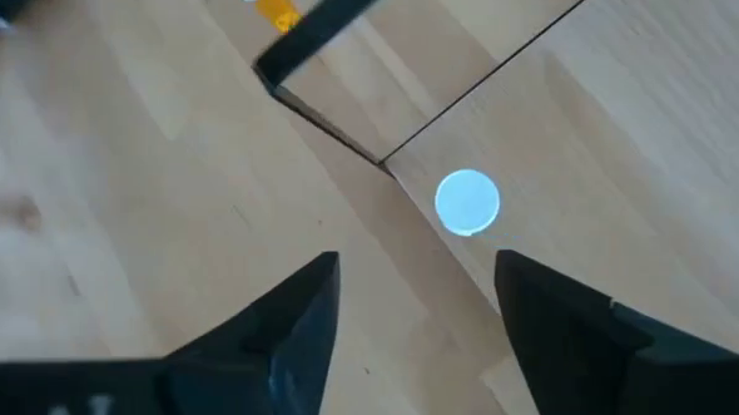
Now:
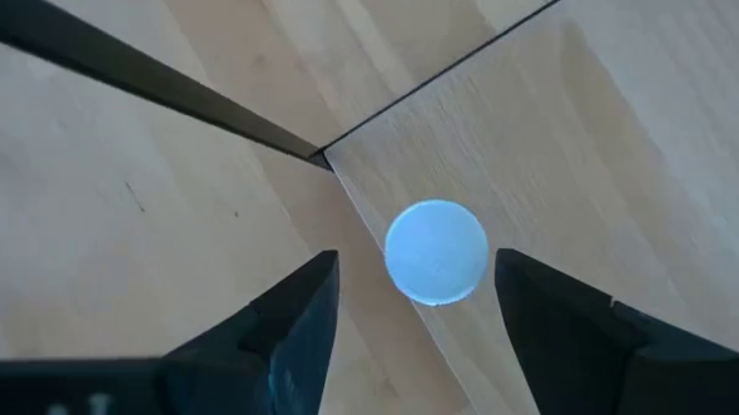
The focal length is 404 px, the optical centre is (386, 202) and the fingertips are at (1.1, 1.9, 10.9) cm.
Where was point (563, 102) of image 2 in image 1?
[551, 107]
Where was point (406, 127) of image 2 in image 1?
[440, 139]
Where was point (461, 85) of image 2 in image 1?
[477, 105]
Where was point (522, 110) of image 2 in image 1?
[522, 116]
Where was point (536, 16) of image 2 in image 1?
[526, 49]
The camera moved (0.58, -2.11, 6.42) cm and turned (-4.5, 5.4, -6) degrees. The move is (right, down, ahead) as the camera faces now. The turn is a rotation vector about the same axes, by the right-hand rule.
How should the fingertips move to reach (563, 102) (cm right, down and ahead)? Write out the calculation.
In image 1: (551, 107)
Lens distortion: small
Without the rotation = (551, 107) rotated by (4.5, -5.4, 6) degrees = (521, 92)
Shift in x = 521 − 563 = -42 px
Pixels from centre = 521 − 386 = 135 px
Depth = (focal length × move right − pixels from centre × move ahead) / shift = (404 × 0.58 − 135 × 6.42) / (-42) = (234.32 − 866.7) / (-42) = -632.38 / (-42) = 15.1 cm
Right of the camera = (x − centre x) × depth / focal length = (563 − 386) × 15.1 / 404 = 6.6 cm
Down from the camera = (y − centre y) × depth / focal length = (102 − 202) × 15.1 / 404 = -3.7 cm
Offset = (right, down, depth) − fingertips = (6.6, -3.7, 15.1) − (1.1, 1.9, 10.9) = (5.5, -5.6, 4.2) cm
Between the fingers? no
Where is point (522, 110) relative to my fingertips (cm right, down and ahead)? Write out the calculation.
In image 1: (522, 116)
Lens distortion: small
Without the rotation = (522, 116) rotated by (4.5, -5.4, 6) degrees = (493, 98)
Shift in x = 493 − 522 = -29 px
Pixels from centre = 493 − 386 = 107 px
Depth = (focal length × move right − pixels from centre × move ahead) / shift = (404 × 0.58 − 107 × 6.42) / (-29) = (234.32 − 686.94) / (-29) = -452.62 / (-29) = 15.6 cm
Right of the camera = (x − centre x) × depth / focal length = (522 − 386) × 15.6 / 404 = 5.3 cm
Down from the camera = (y − centre y) × depth / focal length = (110 − 202) × 15.6 / 404 = -3.6 cm
Offset = (right, down, depth) − fingertips = (5.3, -3.6, 15.6) − (1.1, 1.9, 10.9) = (4.2, -5.5, 4.7) cm
Between the fingers? no
